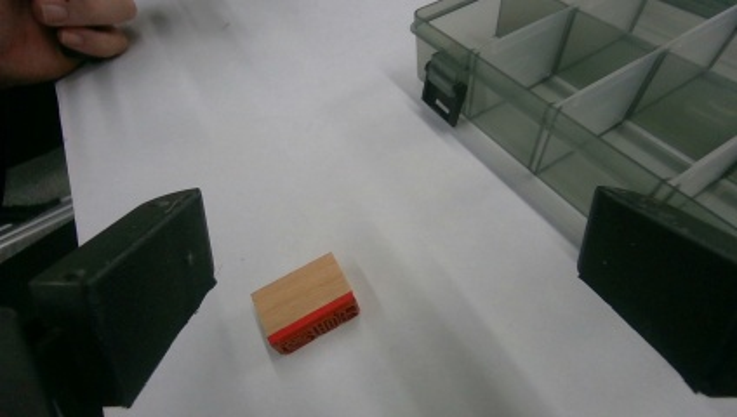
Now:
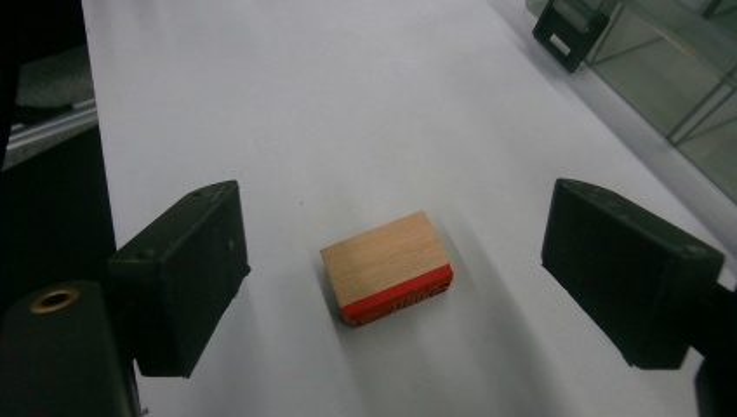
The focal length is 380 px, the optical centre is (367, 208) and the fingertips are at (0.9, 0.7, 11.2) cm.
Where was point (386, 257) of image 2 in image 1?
[302, 292]
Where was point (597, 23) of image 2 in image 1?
[457, 90]
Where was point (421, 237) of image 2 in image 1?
[329, 273]
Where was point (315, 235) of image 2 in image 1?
[252, 283]
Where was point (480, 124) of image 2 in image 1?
[383, 176]
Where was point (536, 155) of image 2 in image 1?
[428, 195]
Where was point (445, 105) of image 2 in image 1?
[356, 164]
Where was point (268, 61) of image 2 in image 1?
[214, 145]
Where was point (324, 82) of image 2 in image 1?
[259, 158]
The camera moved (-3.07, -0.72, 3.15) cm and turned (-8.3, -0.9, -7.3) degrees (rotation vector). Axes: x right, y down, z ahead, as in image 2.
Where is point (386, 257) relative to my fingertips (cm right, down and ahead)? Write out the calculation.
In image 1: (302, 292)
Lens distortion: small
Without the rotation = (302, 292) rotated by (8.3, 0.9, 7.3) degrees = (303, 227)
Shift in x = 303 - 386 = -83 px
Pixels from centre = 303 - 367 = -64 px
Depth = (focal length · move right - pixels from centre · move ahead) / shift = (380 · (-3.07) - (-64) · 3.15) / (-83) = (-1166.6 - (-201.6)) / (-83) = -965 / (-83) = 11.6 cm
Right of the camera = (x - centre x) · depth / focal length = (386 - 367) · 11.6 / 380 = 0.6 cm
Down from the camera = (y - centre y) · depth / focal length = (257 - 208) · 11.6 / 380 = 1.5 cm
From the fingertips = (right, down, depth) - fingertips = (0.6, 1.5, 11.6) - (0.9, 0.7, 11.2) = (-0.3, 0.8, 0.4) cm
Would closing now pinch that exact spot? yes
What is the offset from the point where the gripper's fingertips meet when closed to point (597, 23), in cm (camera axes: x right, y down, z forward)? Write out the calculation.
In image 1: (457, 90)
Lens distortion: small
Without the rotation = (457, 90) rotated by (8.3, 0.9, 7.3) degrees = (487, 40)
Shift in x = 487 - 597 = -110 px
Pixels from centre = 487 - 367 = 120 px
Depth = (focal length · move right - pixels from centre · move ahead) / shift = (380 · (-3.07) - 120 · 3.15) / (-110) = (-1166.6 - 378) / (-110) = -1544.6 / (-110) = 14.0 cm
Right of the camera = (x - centre x) · depth / focal length = (597 - 367) · 14.0 / 380 = 8.5 cm
Down from the camera = (y - centre y) · depth / focal length = (23 - 208) · 14.0 / 380 = -6.8 cm
From the fingertips = (right, down, depth) - fingertips = (8.5, -6.8, 14.0) - (0.9, 0.7, 11.2) = (7.6, -7.5, 2.8) cm
Would closing now pinch that exact spot? no
